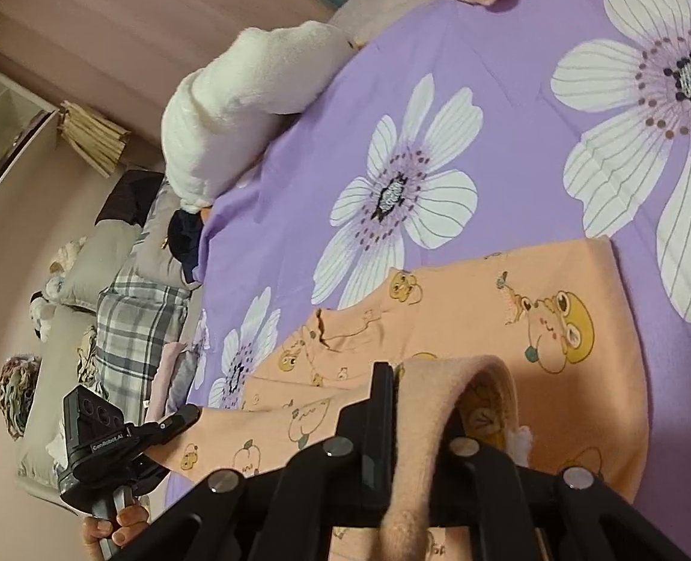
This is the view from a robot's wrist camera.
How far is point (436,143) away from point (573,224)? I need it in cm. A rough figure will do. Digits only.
18
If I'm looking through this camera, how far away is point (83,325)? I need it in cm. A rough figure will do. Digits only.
115
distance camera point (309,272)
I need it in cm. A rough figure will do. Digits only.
43
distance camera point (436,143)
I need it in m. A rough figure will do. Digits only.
0.32
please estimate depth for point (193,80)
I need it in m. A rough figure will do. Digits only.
0.53
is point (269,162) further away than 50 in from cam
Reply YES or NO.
NO
